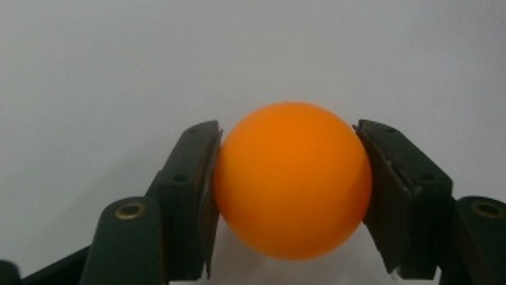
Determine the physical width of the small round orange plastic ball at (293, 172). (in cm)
3.4 cm.
